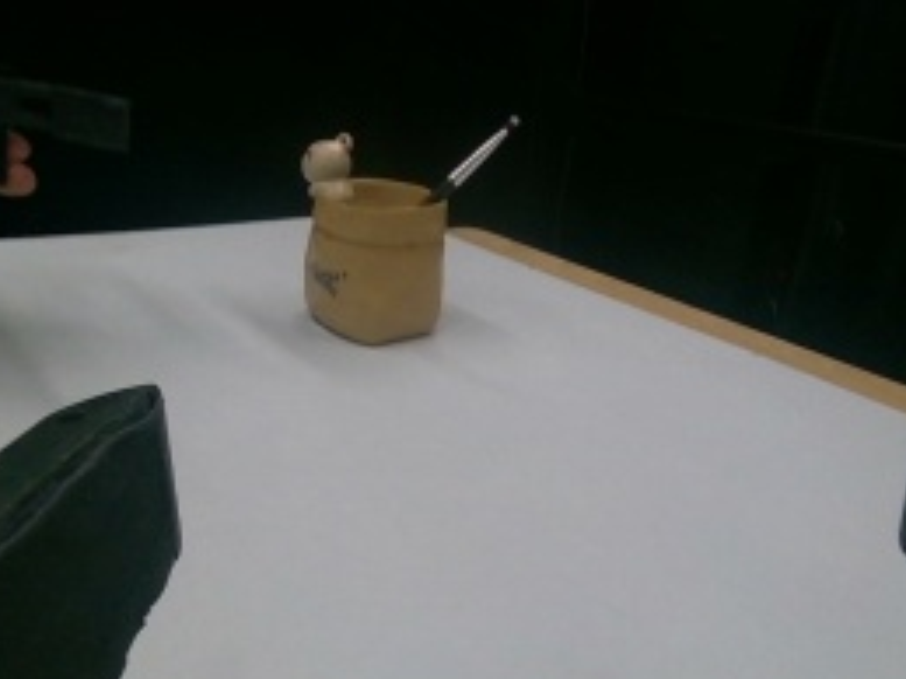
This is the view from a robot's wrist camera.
object width the cup: 7.6cm
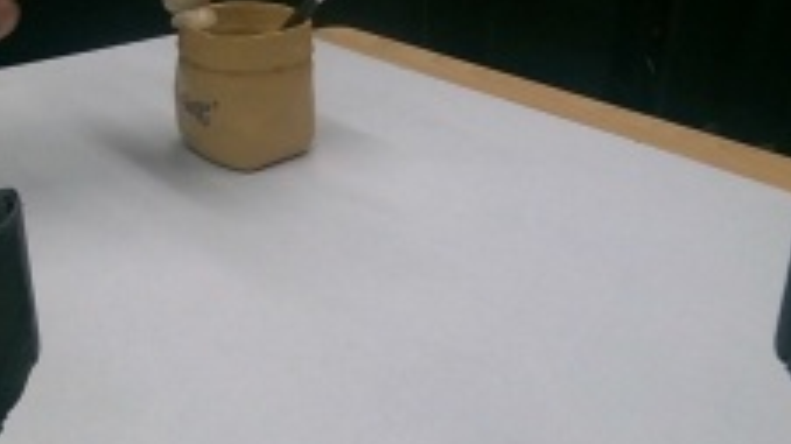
object width the small tan wooden cup: 7.3cm
